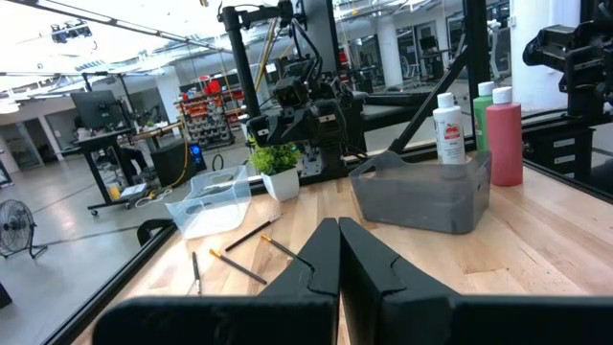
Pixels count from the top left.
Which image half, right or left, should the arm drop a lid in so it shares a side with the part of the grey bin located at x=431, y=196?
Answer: right
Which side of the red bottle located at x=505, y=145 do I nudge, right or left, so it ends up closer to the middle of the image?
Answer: right
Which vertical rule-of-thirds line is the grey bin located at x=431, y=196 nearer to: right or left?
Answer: right
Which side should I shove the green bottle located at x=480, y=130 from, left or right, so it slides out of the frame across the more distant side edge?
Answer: right
